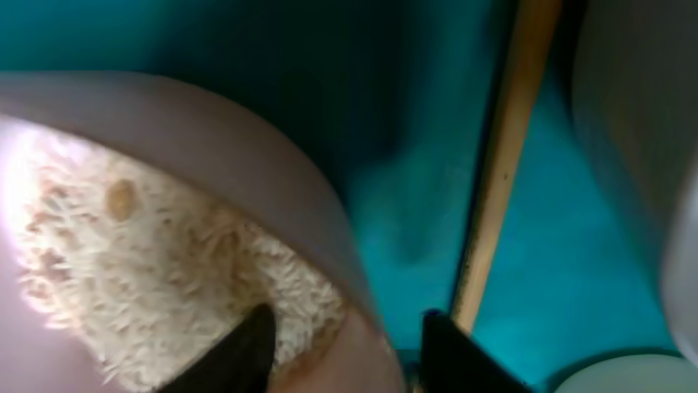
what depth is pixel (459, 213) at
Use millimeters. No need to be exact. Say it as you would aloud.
Ninety-seven millimetres
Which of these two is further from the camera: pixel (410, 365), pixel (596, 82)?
Pixel (410, 365)
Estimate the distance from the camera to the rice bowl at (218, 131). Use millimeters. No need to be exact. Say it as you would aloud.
Sixty-eight millimetres
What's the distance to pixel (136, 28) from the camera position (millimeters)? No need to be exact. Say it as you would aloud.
Seventy-four millimetres
